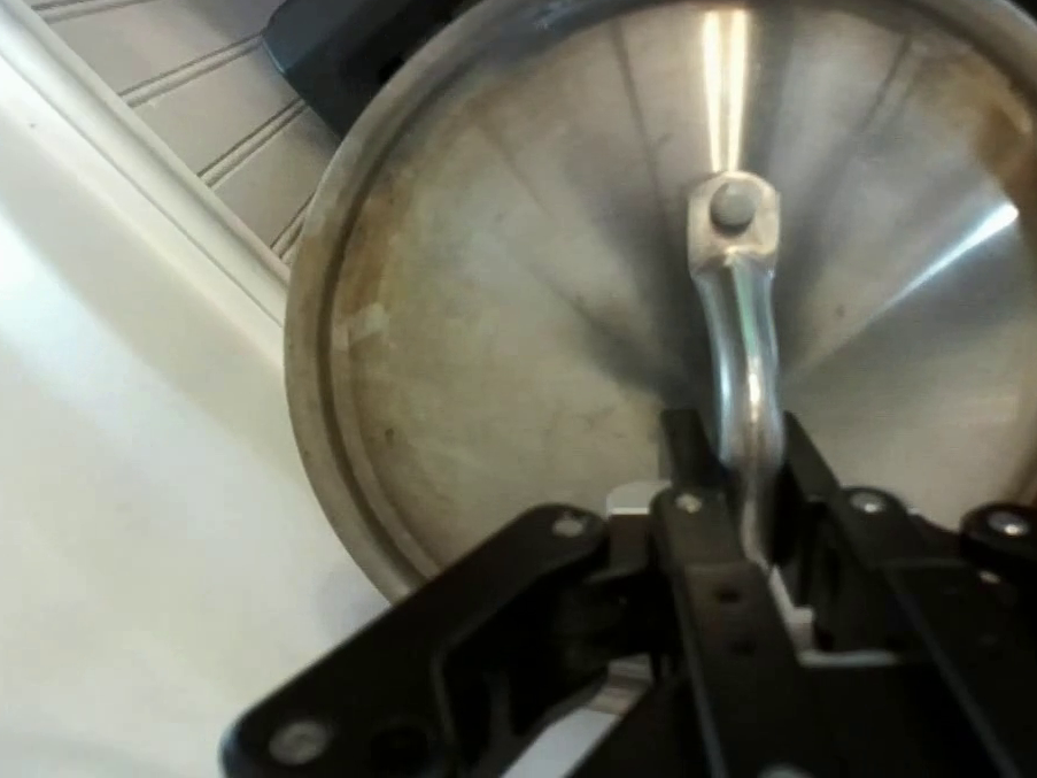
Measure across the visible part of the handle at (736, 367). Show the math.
Actual span ≈ 6.2 cm
Edge pixels: (732, 170), (739, 496)
Span in the image = √((739 - 732)² + (496 - 170)²) = 326 px
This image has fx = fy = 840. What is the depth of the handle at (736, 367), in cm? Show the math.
Depth = focal length · actual span / span in the image = 840 · 6.2 / 326 = 16.0 cm
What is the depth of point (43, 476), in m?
0.25
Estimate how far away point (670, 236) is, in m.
0.17
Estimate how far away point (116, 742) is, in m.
0.25
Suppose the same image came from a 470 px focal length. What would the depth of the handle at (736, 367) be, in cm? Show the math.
Depth = focal length · actual span / span in the image = 470 · 6.2 / 326 = 8.9 cm
